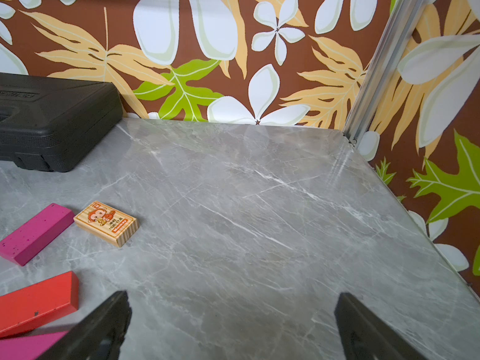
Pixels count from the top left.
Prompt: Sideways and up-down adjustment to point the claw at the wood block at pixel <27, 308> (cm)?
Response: 15.9 left, then 6.3 down

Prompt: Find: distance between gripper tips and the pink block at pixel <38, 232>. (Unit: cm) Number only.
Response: 22.6

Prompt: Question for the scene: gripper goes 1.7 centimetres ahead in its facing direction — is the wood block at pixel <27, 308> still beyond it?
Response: Yes

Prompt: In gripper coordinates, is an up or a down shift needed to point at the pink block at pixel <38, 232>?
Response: down

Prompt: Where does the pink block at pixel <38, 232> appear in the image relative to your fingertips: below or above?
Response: Above

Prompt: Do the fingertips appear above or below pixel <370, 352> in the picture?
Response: Above

